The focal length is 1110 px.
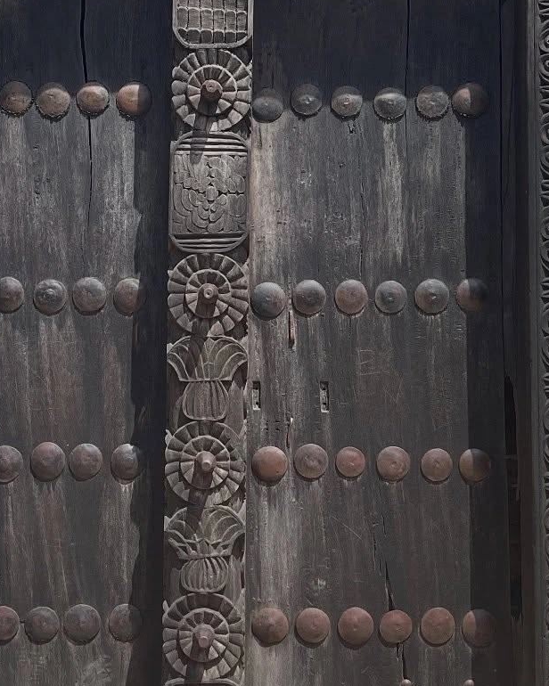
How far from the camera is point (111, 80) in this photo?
238cm

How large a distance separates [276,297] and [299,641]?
722mm

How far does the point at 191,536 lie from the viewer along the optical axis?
7.53ft

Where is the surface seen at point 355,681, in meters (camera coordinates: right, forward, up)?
(0.17, 2.43, -0.70)

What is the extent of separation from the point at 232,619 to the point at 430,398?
607 millimetres

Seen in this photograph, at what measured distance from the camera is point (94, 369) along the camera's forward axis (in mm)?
2391

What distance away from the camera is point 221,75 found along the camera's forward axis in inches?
88.3

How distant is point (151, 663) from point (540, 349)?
104cm

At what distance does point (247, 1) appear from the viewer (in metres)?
2.24

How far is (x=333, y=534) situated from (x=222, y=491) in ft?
0.93

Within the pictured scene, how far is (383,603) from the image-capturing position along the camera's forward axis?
2.43m

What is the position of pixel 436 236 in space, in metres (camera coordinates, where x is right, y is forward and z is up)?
(0.35, 2.39, 0.23)

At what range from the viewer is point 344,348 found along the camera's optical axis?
2400mm

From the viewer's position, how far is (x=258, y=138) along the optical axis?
2391mm

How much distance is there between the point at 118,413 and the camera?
240cm

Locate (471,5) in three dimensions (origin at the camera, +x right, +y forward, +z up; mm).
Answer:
(430, 2371, 736)

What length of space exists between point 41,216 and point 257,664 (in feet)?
3.45

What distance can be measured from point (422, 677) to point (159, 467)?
27.6 inches
